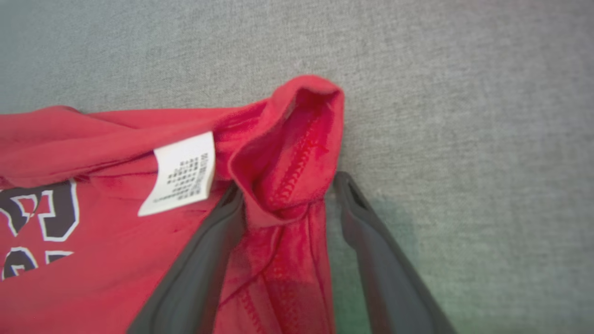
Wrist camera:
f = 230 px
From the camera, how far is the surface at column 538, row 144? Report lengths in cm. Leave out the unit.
8
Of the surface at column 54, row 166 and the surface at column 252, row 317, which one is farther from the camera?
surface at column 54, row 166
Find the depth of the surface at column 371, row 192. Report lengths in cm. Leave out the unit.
9
